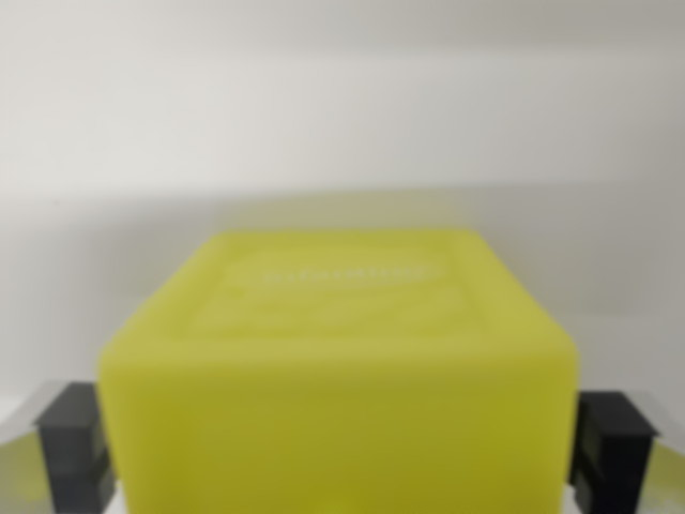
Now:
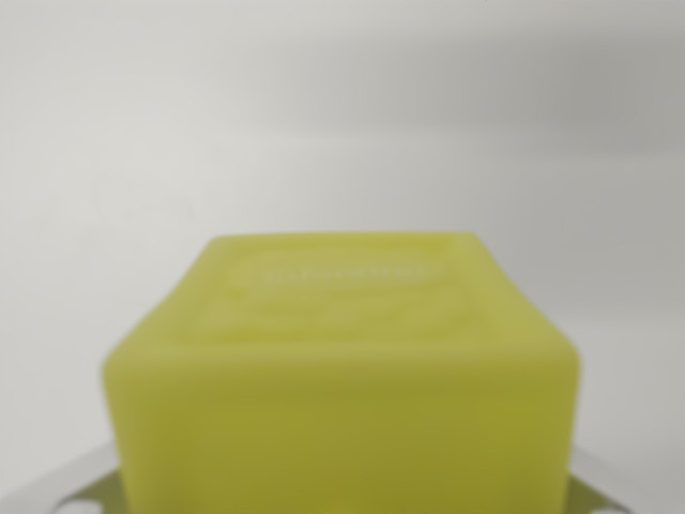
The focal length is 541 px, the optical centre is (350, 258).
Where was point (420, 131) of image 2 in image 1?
[562, 204]
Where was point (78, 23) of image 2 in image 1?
out of view
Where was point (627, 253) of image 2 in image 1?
out of view
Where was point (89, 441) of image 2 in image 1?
out of view
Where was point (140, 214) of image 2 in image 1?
out of view
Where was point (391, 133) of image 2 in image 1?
[467, 211]
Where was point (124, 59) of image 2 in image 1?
out of view
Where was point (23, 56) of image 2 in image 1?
out of view
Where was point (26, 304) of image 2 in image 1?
out of view
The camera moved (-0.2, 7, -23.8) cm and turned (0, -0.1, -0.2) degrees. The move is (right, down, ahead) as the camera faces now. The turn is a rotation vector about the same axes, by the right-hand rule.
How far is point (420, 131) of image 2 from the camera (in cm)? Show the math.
Match in image 1: (562, 204)
Lens distortion: small
With the camera's turn undone = (562, 204) rotated by (0, 0.1, 0.2) degrees = (563, 205)
Shift in x = 563 − 420 = 143 px
Pixels from centre = 563 − 350 = 213 px
Depth = (focal length × move right − pixels from centre × move ahead) ÷ shift = (541 × (-0.2) − 213 × (-23.8)) ÷ 143 = (-108.2 − (-5069.4)) ÷ 143 = 4961.2 ÷ 143 = 34.7 cm
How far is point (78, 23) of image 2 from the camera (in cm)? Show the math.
Match in image 1: out of view, so can't triangulate
Depth ≈ 32.8 cm
